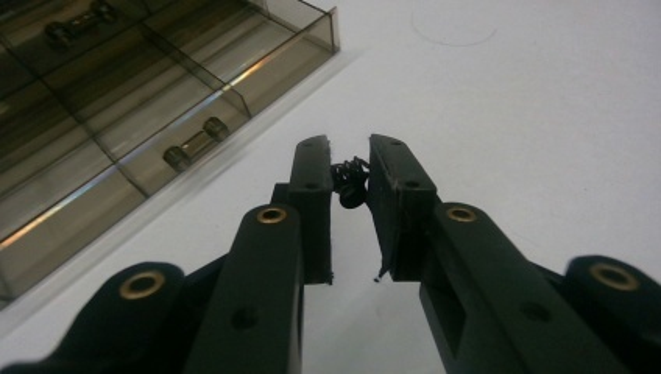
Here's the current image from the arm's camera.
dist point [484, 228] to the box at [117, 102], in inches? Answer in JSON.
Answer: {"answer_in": 9.2}
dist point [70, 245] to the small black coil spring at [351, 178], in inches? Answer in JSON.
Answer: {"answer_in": 5.7}
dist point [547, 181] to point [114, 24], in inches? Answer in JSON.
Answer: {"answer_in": 9.6}
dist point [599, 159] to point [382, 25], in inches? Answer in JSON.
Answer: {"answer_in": 6.1}
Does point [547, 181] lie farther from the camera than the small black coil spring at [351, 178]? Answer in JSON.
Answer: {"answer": true}
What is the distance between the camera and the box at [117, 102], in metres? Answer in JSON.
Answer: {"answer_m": 0.219}
